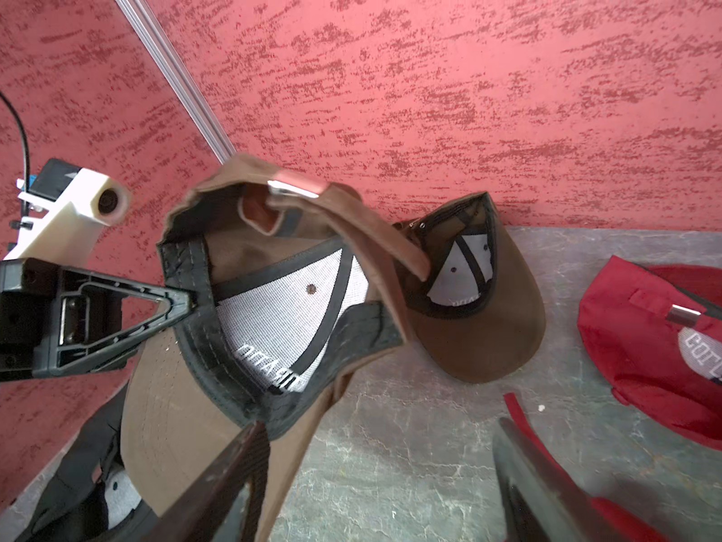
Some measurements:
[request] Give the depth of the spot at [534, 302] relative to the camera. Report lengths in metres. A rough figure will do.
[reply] 0.31 metres
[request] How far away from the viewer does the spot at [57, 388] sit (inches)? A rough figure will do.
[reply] 22 inches
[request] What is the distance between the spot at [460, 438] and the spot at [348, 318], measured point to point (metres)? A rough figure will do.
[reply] 0.22 metres
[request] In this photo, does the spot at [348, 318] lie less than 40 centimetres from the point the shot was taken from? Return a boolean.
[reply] true
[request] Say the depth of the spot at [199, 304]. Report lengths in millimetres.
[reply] 236 millimetres
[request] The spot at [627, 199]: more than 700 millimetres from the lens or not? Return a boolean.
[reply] false
